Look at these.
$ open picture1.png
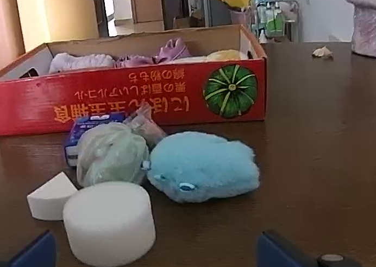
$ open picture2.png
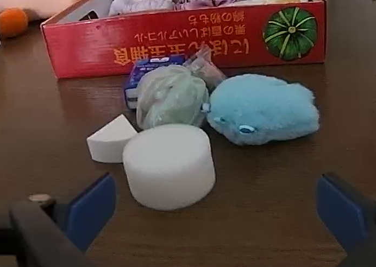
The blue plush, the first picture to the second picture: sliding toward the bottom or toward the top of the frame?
Toward the top.
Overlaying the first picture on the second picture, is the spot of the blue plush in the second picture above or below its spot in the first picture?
Above.
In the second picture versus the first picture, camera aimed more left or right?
Left.
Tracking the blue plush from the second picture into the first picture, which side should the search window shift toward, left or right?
Left.
